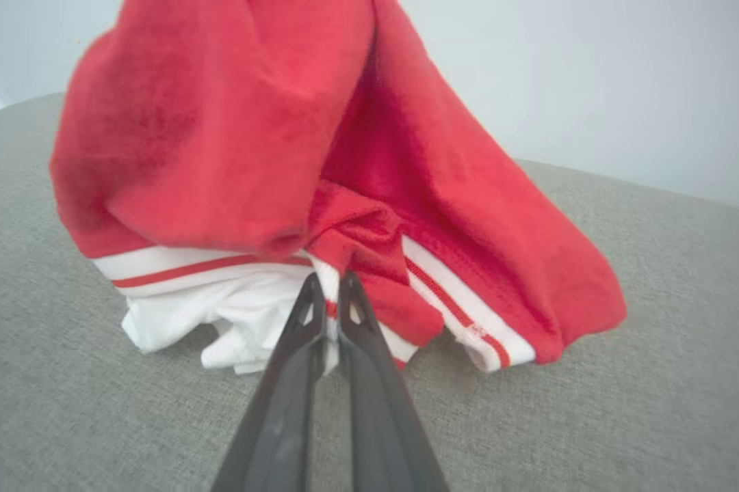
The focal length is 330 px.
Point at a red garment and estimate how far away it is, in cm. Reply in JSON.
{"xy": [213, 137], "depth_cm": 9.6}
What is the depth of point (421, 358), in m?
0.146
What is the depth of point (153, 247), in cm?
12.3
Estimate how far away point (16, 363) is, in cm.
15.2
